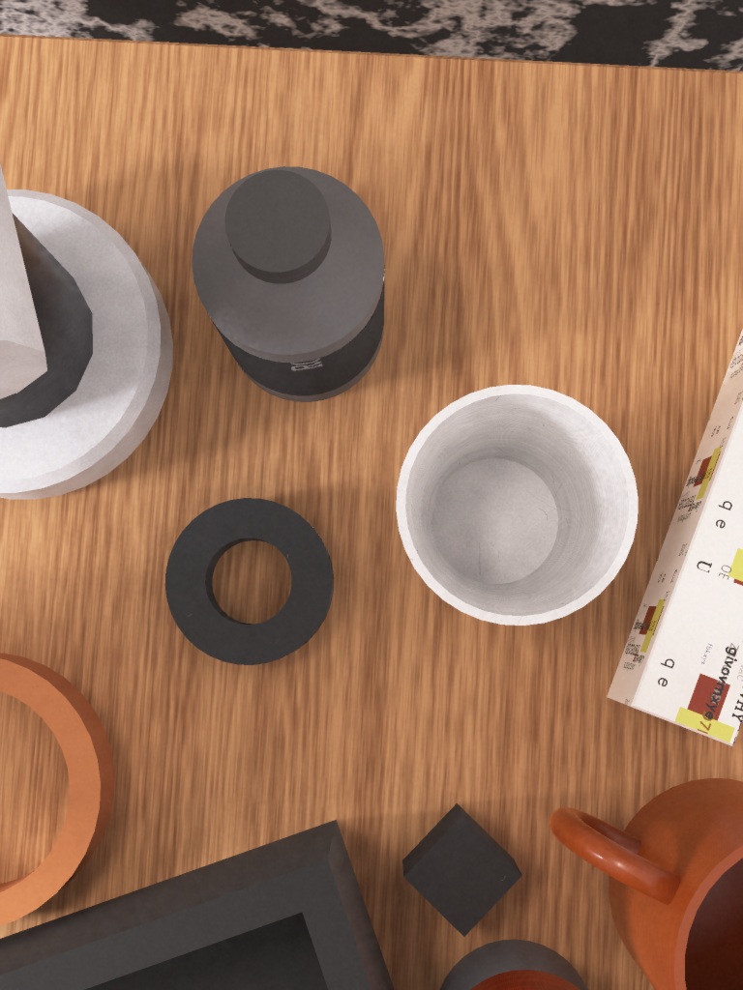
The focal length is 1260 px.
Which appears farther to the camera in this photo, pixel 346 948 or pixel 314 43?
pixel 314 43

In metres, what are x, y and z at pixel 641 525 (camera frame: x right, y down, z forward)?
(0.104, 0.012, 0.484)

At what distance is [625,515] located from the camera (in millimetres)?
403

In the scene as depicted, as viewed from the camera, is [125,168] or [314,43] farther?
[314,43]

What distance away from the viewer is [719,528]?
0.435 meters

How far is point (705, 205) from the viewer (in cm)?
49.5

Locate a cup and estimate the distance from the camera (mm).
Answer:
[517,505], 481 mm

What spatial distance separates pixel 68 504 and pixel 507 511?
0.555ft

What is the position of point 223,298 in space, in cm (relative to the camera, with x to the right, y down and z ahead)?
(-4.6, -6.1, 38.9)

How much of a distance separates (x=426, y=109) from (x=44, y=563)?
232 millimetres

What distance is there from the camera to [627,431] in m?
0.487

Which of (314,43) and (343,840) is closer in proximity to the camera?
(343,840)

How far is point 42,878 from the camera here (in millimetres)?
450

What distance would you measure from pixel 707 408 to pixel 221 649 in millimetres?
208

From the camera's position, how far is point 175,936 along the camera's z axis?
398 millimetres

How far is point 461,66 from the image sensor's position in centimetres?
50.1

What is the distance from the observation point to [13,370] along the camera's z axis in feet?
1.062

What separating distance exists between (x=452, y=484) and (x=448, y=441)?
5.2 cm
